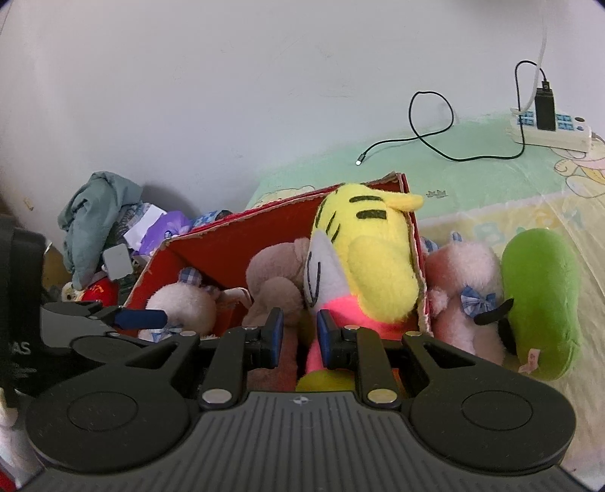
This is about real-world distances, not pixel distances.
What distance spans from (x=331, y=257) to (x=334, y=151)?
0.516 m

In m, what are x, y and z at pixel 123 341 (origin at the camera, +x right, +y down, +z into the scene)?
(-0.104, 0.055, 0.132)

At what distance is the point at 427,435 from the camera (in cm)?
4.2

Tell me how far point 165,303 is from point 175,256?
9.6cm

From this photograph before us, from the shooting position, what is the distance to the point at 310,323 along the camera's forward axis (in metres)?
0.187

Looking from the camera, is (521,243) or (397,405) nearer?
(397,405)

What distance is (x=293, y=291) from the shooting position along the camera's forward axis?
7.94 inches

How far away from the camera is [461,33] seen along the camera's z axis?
0.366 metres

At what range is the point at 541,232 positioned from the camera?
17.7cm

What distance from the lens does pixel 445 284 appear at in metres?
0.203

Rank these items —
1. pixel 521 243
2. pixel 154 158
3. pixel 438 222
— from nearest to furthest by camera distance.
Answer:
pixel 521 243 → pixel 438 222 → pixel 154 158

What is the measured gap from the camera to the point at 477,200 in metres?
0.334

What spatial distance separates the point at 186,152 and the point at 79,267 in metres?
0.433

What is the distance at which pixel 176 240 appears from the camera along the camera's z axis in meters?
0.328

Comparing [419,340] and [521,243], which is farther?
[521,243]

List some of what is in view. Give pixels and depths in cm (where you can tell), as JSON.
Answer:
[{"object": "power strip", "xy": [570, 137]}, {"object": "green plush", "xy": [541, 299], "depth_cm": 15.1}, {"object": "pink plush", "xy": [465, 291], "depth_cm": 19.5}]

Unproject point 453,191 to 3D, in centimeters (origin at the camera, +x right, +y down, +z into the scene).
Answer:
(22.3, -8.0, 36.8)

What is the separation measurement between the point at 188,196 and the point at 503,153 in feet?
2.699
